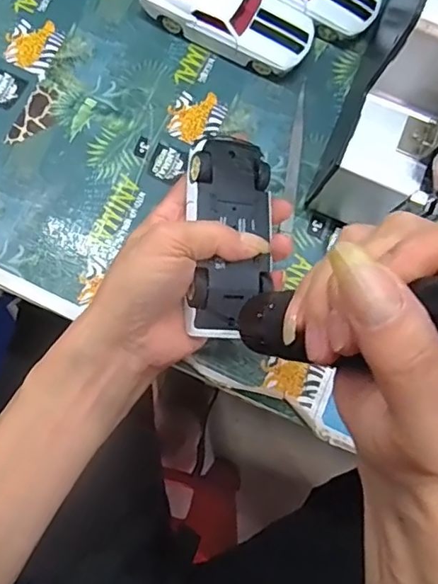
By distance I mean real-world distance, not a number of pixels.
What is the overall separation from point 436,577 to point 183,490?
1.949 feet

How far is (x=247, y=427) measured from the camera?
1.041m

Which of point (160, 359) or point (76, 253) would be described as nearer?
point (160, 359)

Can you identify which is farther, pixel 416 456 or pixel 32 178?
pixel 32 178

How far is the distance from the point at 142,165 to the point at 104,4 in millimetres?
140

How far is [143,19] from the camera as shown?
1.347ft

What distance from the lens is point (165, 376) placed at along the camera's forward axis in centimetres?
106.8

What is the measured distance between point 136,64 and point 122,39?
0.024 m

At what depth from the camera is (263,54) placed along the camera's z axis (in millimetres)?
395

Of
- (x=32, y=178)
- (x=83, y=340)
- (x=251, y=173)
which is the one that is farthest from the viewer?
(x=32, y=178)

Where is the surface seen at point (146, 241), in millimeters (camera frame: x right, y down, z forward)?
(-41, -29, 301)

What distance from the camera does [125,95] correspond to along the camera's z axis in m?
0.401

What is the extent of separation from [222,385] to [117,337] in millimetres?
97

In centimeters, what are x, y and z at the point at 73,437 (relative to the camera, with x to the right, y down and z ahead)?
(-8.5, 8.5, 31.4)

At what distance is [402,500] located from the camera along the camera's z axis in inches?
8.81

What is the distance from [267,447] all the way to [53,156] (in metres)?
0.753

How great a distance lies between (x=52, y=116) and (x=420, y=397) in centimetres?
33.8

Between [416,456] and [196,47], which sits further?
[196,47]

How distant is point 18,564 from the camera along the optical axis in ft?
1.064

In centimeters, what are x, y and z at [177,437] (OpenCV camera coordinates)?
(-7.1, 24.7, 93.5)

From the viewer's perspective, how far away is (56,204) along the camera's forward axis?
0.382m

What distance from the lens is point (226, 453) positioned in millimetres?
1057

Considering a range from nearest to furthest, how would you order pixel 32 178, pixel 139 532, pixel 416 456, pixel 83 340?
pixel 416 456 < pixel 83 340 < pixel 32 178 < pixel 139 532
